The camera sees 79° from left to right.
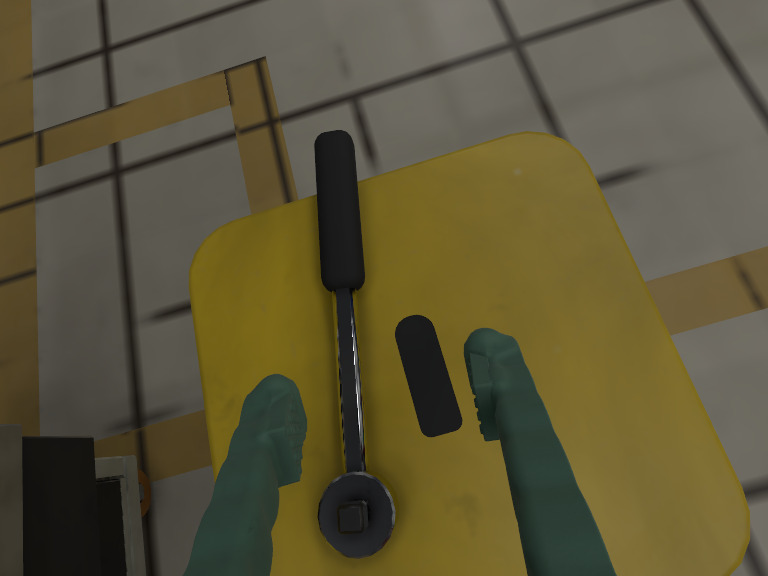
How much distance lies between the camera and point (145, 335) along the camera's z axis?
101.9 cm

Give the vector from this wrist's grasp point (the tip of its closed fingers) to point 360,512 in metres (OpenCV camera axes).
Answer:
(-0.011, 0.071, 0.051)

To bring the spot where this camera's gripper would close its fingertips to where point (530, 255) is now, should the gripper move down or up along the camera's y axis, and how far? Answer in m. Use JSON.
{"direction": "up", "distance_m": 0.055}

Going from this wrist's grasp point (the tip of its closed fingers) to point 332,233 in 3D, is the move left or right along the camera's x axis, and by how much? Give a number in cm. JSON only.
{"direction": "left", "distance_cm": 3.1}

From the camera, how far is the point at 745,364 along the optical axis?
837mm

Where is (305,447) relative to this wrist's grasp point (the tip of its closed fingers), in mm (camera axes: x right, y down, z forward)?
(-45, 56, 96)

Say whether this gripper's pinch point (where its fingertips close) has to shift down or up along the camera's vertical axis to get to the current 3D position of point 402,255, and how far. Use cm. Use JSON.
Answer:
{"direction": "up", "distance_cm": 5.6}

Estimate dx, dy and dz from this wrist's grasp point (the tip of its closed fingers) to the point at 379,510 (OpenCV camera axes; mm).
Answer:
(-2, 76, 63)

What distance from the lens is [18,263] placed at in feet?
3.68

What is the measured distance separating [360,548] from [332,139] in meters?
0.23

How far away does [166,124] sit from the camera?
1182mm

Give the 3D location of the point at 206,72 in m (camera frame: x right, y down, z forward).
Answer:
(-0.461, -0.560, 1.214)

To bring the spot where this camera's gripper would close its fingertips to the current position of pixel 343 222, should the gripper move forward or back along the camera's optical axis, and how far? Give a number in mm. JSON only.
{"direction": "forward", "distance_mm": 110}

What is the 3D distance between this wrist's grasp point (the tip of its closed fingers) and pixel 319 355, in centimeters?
11.8

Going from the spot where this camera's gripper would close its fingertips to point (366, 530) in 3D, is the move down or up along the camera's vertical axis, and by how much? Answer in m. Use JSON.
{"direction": "down", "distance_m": 0.085}

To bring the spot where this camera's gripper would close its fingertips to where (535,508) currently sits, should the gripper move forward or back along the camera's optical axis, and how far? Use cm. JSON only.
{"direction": "back", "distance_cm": 8.9}

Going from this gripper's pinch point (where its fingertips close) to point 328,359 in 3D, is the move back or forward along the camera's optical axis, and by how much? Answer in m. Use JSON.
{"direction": "forward", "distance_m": 0.110}

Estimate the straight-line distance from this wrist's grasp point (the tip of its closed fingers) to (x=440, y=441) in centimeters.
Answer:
10.5
